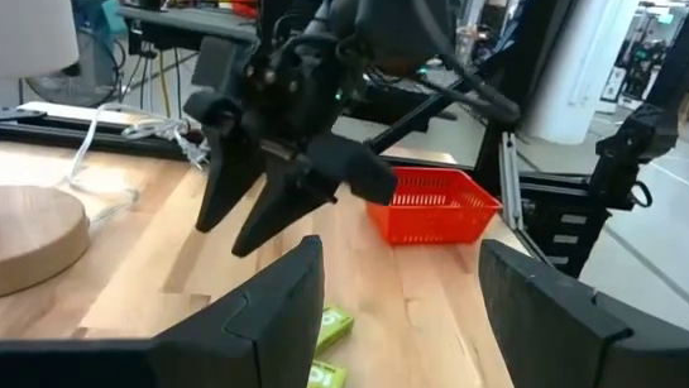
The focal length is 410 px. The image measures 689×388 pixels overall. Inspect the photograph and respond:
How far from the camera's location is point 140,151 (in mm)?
589

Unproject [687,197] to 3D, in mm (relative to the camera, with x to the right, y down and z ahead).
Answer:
(2919, 34, 3296)

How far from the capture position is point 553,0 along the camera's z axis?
0.54 metres

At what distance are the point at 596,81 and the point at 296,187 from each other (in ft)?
13.56

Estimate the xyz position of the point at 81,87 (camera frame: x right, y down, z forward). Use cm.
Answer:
(-196.0, -79.5, 312.5)

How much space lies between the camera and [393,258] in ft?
1.50

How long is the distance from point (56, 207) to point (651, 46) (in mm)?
5295

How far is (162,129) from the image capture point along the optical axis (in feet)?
2.04

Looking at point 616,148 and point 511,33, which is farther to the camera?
point 616,148

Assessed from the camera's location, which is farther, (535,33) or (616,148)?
(616,148)

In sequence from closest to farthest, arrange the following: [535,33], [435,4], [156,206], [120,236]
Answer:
[435,4], [120,236], [156,206], [535,33]

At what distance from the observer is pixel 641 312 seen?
6.4 centimetres

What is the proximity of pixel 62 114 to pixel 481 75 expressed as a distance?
2.093ft

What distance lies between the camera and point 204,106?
313 millimetres

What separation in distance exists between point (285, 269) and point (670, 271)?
9.252ft

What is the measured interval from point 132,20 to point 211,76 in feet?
2.77

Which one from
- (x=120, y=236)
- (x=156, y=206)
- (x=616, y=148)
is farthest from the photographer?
(x=616, y=148)

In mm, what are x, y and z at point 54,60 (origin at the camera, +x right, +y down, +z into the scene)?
(-208, -97, 302)

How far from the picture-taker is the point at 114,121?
630 mm

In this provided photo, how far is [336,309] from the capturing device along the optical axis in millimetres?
350

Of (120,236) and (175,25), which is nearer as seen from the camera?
(120,236)

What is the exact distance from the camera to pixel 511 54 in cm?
56.5

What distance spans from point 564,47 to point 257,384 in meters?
4.16
